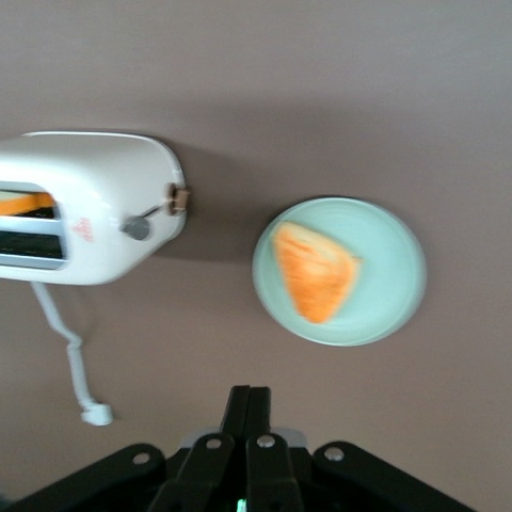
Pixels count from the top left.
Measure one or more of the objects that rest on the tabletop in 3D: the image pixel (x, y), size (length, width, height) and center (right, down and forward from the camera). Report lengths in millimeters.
1. light blue plate: [390, 286]; [207, 194, 16]; [102, 24, 511] mm

